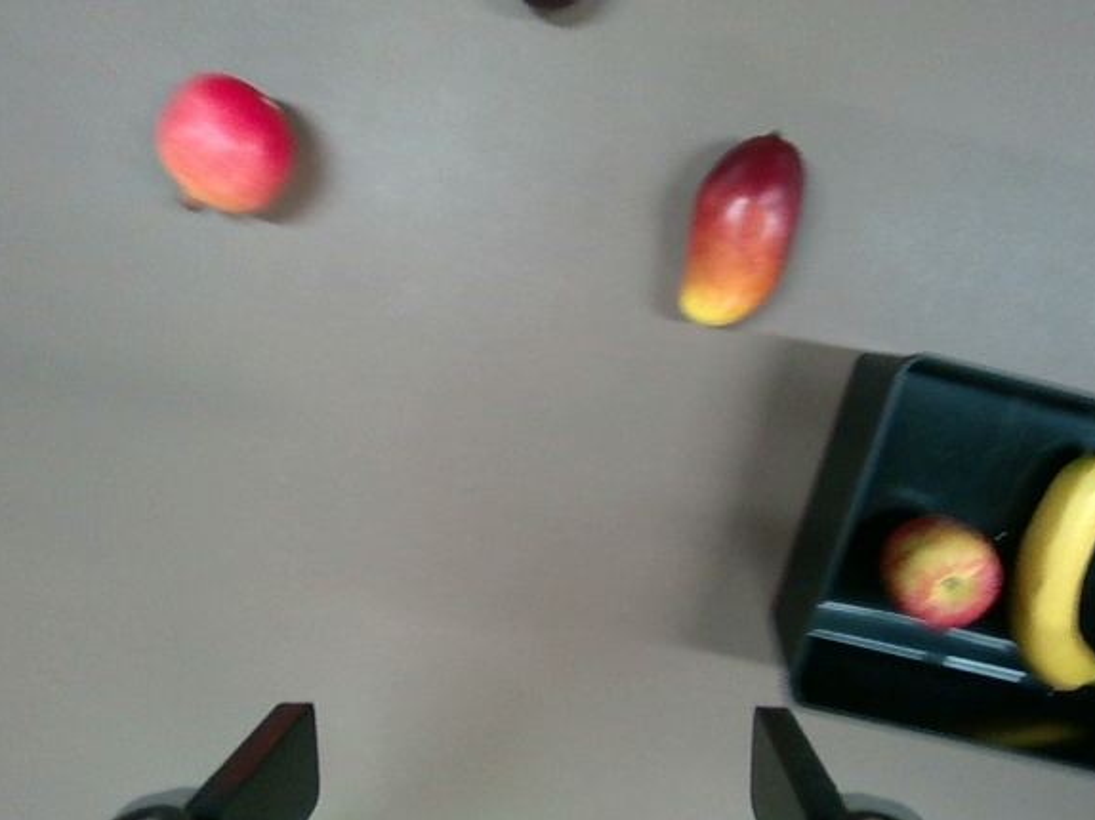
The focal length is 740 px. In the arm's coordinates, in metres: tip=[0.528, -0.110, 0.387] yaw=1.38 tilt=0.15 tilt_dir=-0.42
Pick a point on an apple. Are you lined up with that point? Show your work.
Apple: at (941, 567)
Spot straight below the gripper: (583, 427)
Error right in the image: about 0.239 m
Error up in the image: about -0.085 m
Image right, in the arm's axes = (cos(yaw), sin(yaw)) = (cos(1.38), sin(1.38)) = (0.190, 0.982)
Image up, in the arm's axes = (-sin(yaw), cos(yaw)) = (-0.982, 0.190)
Move = error right * image right + error up * image up = 0.239 * (0.190, 0.982) + (-0.085) * (-0.982, 0.190) = (0.129, 0.219) m
New position = tip + move = (0.528, -0.110) + (0.129, 0.219) = (0.657, 0.109) m
Distance to move = sqrt(0.129^2 + 0.219^2) = 0.254 m
Lined up (within 0.02 m)? 0.254 >= 0.02, so no
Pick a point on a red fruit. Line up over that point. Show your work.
Red fruit: at (750, 199)
Spot straight below the gripper: (583, 427)
Error right in the image: about 0.105 m
Error up in the image: about 0.151 m
Image right, in the arm's axes = (cos(yaw), sin(yaw)) = (cos(1.38), sin(1.38)) = (0.190, 0.982)
Image up, in the arm's axes = (-sin(yaw), cos(yaw)) = (-0.982, 0.190)
Move = error right * image right + error up * image up = 0.105 * (0.190, 0.982) + 0.151 * (-0.982, 0.190) = (-0.128, 0.132) m
New position = tip + move = (0.528, -0.110) + (-0.128, 0.132) = (0.400, 0.022) m
Distance to move = sqrt((-0.128)^2 + 0.132^2) = 0.184 m
Lined up to begin with (within 0.02 m)? 0.184 >= 0.02, so no
